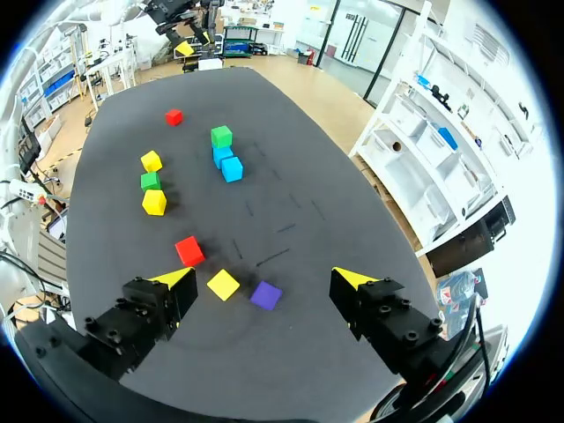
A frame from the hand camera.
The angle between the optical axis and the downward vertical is 33°.
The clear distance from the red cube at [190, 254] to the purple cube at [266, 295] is 8 cm.
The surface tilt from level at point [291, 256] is 0°.
